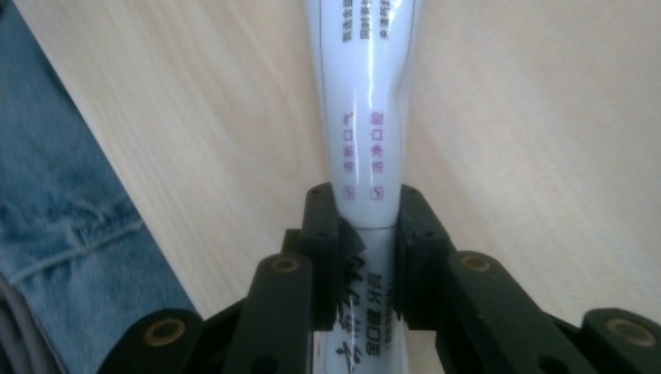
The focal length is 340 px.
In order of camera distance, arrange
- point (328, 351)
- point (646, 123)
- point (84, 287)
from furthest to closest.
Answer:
1. point (84, 287)
2. point (646, 123)
3. point (328, 351)

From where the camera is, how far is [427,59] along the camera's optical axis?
0.373ft

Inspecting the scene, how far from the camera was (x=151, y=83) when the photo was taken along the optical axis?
128 mm

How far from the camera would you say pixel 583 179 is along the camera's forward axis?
10.9 centimetres

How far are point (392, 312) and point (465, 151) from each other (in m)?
0.061

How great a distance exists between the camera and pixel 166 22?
0.126 m

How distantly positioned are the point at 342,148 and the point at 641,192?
102 millimetres

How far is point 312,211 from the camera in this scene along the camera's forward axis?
3.24 inches

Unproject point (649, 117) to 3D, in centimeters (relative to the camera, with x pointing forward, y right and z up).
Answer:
(10.6, 10.0, 2.2)

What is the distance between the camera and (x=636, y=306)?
4.30 inches

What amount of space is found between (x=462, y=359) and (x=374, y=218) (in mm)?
33

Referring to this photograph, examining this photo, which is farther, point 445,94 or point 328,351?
point 445,94

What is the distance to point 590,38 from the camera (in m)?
0.106

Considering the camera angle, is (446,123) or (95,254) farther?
(95,254)

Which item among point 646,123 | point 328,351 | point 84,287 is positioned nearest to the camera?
point 328,351

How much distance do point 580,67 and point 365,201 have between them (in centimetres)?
8.8

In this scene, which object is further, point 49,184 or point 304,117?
point 49,184

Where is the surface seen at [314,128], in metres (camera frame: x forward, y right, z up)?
(0.121, -0.006, 0.021)

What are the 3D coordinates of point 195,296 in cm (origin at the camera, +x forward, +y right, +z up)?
(13.1, -5.2, -4.3)

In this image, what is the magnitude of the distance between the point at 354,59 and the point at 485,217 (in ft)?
0.241

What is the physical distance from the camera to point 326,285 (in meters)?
0.075

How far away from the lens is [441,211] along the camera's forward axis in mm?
116
